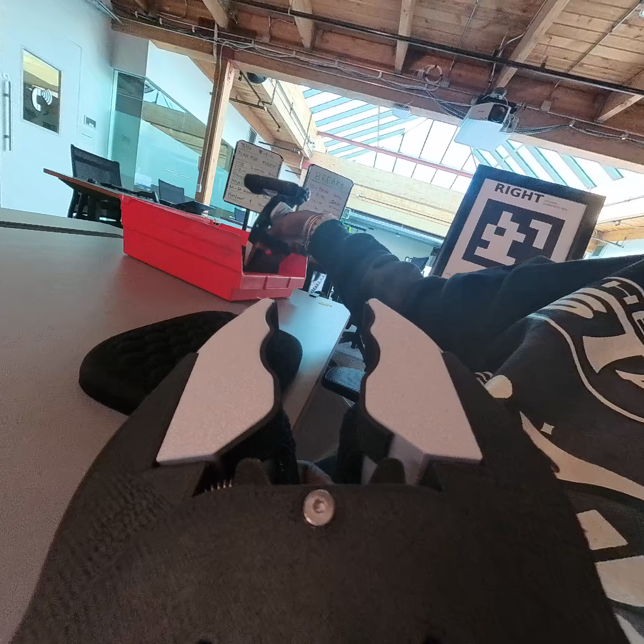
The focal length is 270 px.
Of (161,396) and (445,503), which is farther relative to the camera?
(161,396)

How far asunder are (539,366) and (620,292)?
0.10m

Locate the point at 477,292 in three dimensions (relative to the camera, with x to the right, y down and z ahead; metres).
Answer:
(0.192, -0.037, 0.333)

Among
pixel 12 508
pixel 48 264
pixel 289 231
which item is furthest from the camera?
pixel 289 231

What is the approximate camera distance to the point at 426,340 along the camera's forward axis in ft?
0.32

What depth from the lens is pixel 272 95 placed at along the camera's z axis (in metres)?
4.97

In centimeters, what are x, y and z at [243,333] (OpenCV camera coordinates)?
(-2.9, 0.4, 10.1)

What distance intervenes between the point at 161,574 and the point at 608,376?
0.24 m

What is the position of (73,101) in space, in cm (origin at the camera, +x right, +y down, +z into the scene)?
(-365.3, -324.8, 397.9)

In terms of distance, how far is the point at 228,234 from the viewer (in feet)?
1.26

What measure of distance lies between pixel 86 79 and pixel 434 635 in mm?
6468

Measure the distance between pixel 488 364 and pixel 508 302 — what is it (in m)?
0.09

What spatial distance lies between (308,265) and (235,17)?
444.0cm

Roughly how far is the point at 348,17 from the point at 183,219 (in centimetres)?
458.9

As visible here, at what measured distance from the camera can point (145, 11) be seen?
390.4cm

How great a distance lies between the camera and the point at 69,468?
119 mm

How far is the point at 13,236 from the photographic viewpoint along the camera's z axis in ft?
1.33

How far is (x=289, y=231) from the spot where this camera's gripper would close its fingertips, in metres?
0.38

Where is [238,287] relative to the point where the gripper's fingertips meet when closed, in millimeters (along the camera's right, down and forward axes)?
(-124, -42, 262)

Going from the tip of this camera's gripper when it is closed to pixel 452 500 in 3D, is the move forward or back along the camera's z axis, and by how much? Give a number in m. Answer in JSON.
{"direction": "back", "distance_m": 0.093}

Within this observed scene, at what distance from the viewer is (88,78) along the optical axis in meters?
4.04

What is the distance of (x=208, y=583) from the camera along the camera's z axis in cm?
4.1

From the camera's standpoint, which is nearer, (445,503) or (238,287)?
(445,503)

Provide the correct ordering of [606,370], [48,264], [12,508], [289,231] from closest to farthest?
[12,508]
[606,370]
[48,264]
[289,231]

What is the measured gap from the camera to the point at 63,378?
16.8cm

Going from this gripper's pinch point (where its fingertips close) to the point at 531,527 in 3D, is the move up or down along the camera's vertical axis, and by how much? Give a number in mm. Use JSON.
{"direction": "down", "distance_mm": 48}
